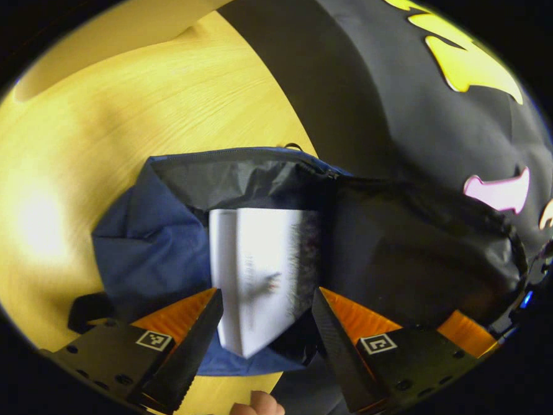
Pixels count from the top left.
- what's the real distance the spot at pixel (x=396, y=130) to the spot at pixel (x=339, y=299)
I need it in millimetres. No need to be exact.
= 348
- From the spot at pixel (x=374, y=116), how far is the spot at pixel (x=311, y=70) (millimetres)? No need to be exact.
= 149
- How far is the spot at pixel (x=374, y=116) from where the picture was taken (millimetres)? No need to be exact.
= 294
